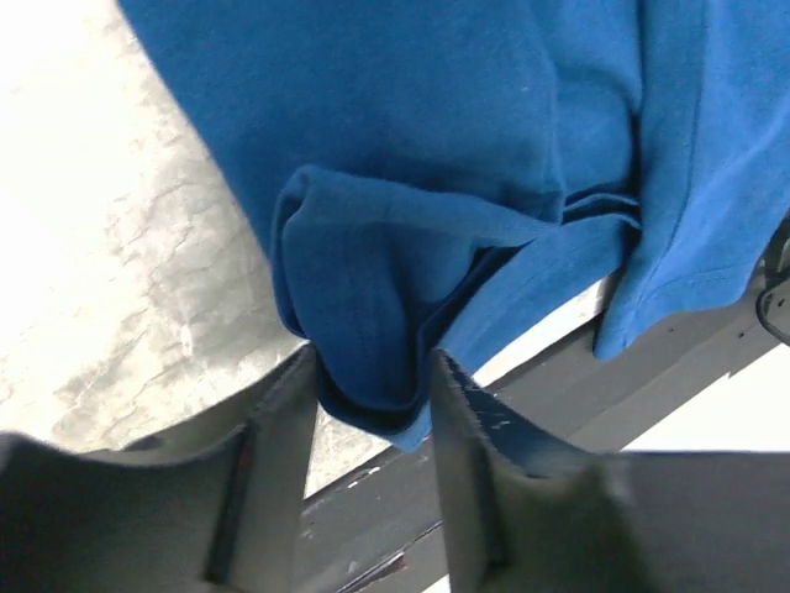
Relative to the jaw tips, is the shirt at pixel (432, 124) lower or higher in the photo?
higher
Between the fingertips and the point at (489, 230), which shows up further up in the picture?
the point at (489, 230)
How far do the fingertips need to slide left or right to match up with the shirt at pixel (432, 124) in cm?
1.6 centimetres to the right
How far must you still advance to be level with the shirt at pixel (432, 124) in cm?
3.6 centimetres
